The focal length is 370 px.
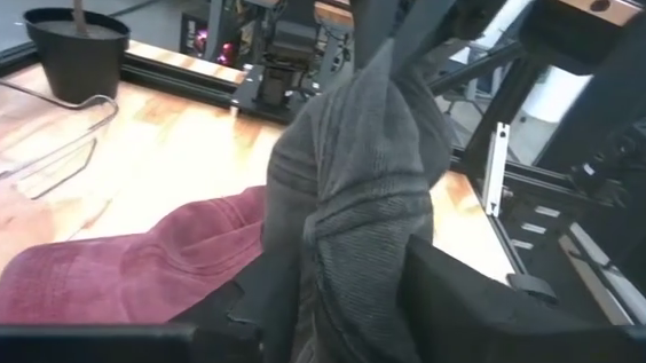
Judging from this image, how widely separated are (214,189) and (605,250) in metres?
2.557

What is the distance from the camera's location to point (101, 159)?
1.395ft

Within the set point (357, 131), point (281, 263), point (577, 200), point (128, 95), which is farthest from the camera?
point (577, 200)

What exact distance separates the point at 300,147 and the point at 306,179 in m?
0.010

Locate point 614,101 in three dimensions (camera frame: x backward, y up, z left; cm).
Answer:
(-232.3, 49.9, -181.7)

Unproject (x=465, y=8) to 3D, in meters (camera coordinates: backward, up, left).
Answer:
(-0.156, 0.072, -0.060)

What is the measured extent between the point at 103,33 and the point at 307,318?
1.894 feet

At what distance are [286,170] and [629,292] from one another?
2.522 metres

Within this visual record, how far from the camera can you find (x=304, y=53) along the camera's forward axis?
0.545 metres

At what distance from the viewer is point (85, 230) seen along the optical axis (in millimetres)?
338

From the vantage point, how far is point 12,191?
35.1 centimetres

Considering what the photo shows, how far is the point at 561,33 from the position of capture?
17.4cm

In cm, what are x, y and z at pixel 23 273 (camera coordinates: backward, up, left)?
(-24.0, -6.1, 19.9)

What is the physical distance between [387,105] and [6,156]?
454mm

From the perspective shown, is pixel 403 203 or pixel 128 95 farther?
pixel 128 95

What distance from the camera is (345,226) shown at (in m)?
0.096

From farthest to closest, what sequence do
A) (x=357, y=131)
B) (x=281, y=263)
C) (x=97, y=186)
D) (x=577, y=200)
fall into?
(x=577, y=200) → (x=97, y=186) → (x=357, y=131) → (x=281, y=263)

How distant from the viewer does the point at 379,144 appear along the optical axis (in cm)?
10.0

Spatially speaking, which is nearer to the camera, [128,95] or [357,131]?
[357,131]

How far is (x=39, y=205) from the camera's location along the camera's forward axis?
1.135 ft

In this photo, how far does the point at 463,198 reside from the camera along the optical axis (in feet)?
1.953

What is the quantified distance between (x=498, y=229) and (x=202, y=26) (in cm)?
225.2
